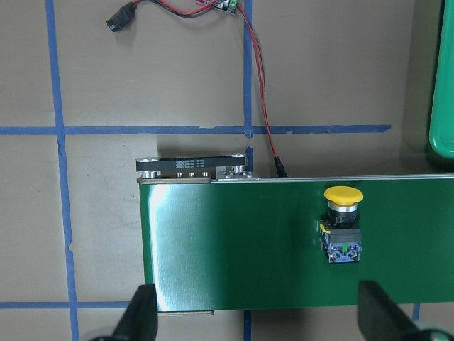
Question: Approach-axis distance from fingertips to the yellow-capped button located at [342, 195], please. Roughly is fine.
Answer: ~186 millimeters.

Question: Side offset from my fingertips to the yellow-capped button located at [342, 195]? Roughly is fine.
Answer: Right by 107 millimeters.

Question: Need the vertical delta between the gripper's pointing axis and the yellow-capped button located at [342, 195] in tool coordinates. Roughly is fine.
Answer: Up by 13 millimeters.

